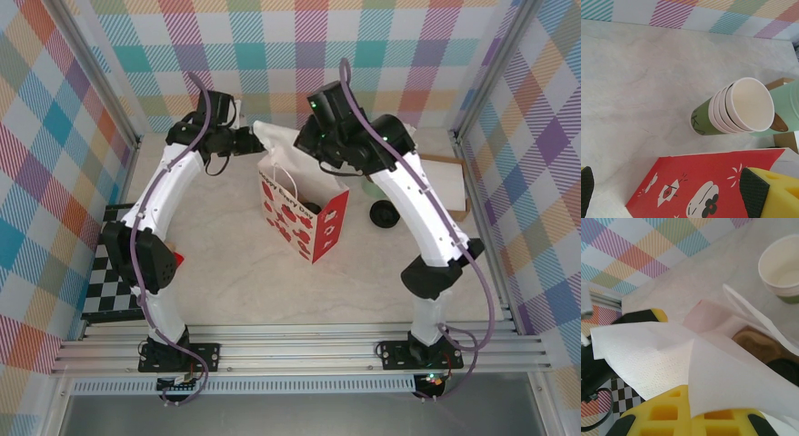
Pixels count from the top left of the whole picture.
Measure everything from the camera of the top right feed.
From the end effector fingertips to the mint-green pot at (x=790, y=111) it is 35.3 centimeters.
